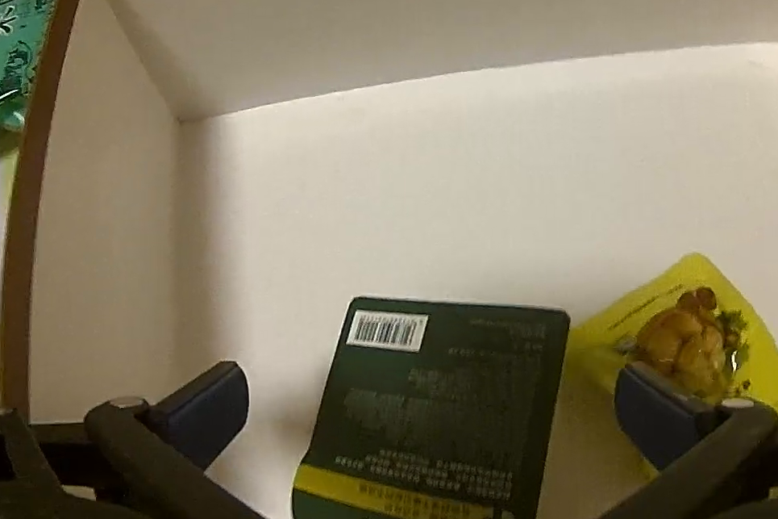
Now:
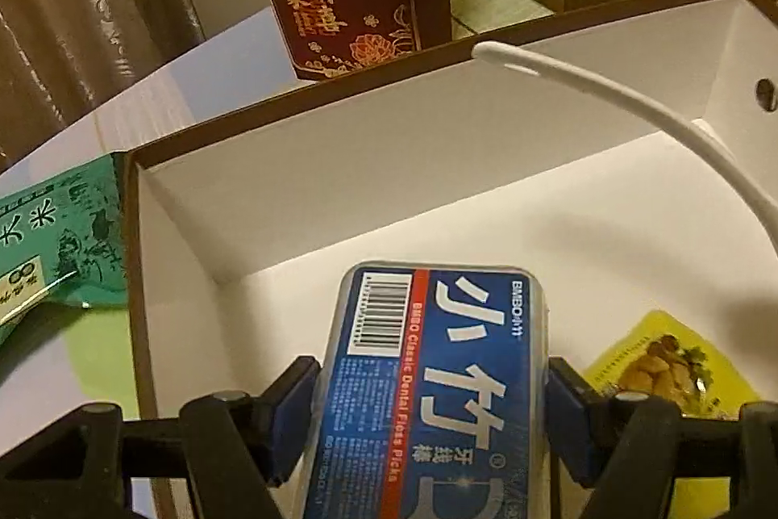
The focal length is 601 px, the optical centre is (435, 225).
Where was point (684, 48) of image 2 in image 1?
out of view
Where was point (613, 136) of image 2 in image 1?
[681, 35]
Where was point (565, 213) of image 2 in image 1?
[611, 110]
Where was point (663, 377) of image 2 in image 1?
[693, 342]
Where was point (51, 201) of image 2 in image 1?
[14, 9]
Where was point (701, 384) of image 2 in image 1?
[734, 359]
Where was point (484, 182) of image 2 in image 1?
[521, 53]
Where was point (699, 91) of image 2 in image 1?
out of view
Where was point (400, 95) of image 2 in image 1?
out of view
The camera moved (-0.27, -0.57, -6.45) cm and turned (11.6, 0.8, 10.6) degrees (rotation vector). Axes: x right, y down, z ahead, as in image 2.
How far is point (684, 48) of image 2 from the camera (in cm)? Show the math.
Same point in image 1: out of view, so can't triangulate
Depth ≈ 31.9 cm
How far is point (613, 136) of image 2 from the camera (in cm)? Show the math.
Same point in image 1: (681, 35)
Lens distortion: too large to triangulate
Depth ≈ 36.3 cm
